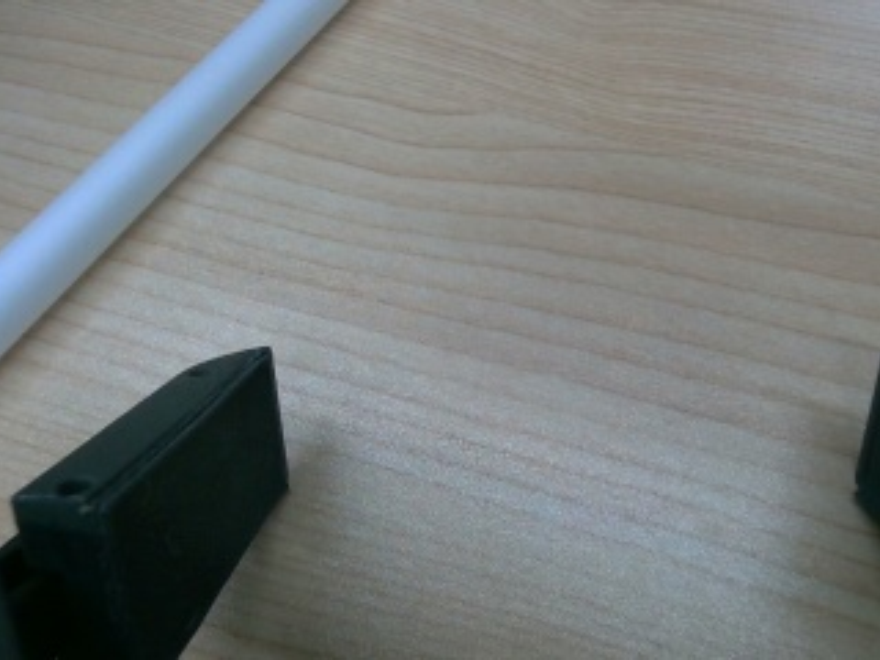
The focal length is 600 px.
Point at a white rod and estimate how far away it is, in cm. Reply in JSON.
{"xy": [127, 193], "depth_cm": 11.9}
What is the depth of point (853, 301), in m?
0.115
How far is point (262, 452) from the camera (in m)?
0.078
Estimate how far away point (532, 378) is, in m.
0.109
